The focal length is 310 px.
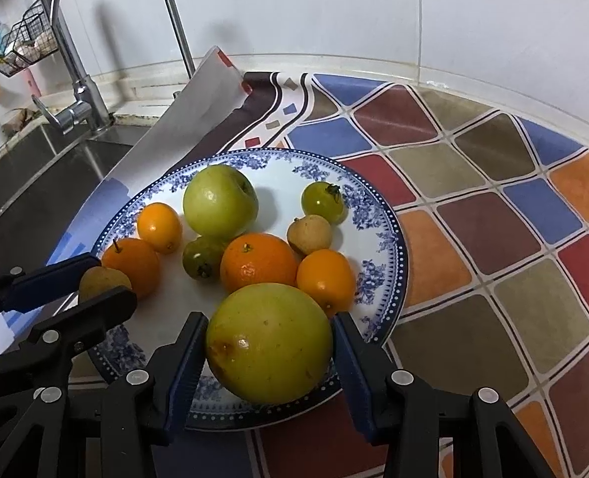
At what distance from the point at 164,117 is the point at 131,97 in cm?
29.8

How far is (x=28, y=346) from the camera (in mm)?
75

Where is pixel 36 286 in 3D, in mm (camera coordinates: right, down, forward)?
(-124, 24, 108)

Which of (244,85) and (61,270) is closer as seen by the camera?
(61,270)

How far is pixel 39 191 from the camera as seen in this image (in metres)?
0.35

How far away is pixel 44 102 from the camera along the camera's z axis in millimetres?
660

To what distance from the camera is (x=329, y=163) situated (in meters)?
0.24

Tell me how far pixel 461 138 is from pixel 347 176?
0.14m

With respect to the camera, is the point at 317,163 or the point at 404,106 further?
the point at 404,106

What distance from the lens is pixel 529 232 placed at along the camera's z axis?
187 millimetres

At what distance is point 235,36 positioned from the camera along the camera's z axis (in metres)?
0.32

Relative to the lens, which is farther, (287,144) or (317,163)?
(287,144)

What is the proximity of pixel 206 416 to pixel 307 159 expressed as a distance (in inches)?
7.86

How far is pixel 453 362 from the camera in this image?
139 millimetres

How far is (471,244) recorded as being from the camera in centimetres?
18.7

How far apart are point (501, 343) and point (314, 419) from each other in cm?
11.3

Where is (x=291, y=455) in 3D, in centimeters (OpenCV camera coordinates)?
(0.1, 10.1, 11.8)
